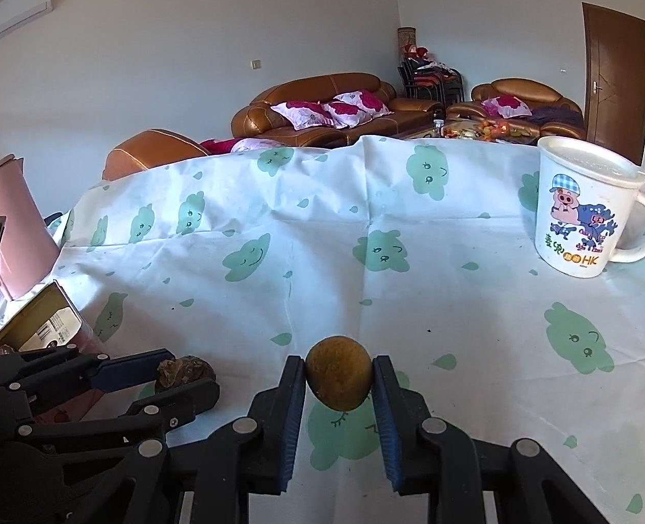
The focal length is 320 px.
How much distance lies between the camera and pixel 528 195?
0.268 meters

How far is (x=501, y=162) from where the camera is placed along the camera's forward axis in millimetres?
288

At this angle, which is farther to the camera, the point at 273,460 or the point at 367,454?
the point at 367,454

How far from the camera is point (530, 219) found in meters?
0.264

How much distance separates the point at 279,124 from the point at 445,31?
295.5 cm

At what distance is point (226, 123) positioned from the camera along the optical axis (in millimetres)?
2533

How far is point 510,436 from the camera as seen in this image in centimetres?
11.6

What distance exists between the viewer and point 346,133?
2345 mm

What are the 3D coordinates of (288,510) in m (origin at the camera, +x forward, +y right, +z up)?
(0.107, -0.016, -0.109)

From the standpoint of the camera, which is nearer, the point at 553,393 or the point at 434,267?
the point at 553,393

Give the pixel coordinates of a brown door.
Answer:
[614,75]

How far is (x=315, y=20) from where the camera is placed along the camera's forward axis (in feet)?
8.908

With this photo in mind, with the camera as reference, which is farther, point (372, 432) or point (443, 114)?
point (443, 114)

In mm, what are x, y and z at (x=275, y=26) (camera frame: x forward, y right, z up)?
(2458, -484, 2336)

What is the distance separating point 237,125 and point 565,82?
12.177 feet

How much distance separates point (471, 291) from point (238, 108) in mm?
2887

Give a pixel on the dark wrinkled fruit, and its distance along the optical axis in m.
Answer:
(186, 372), 0.157 m

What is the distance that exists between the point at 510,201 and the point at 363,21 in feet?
13.653

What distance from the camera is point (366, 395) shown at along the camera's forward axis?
0.361 ft

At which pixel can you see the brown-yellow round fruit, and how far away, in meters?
(339, 377), 0.107 meters
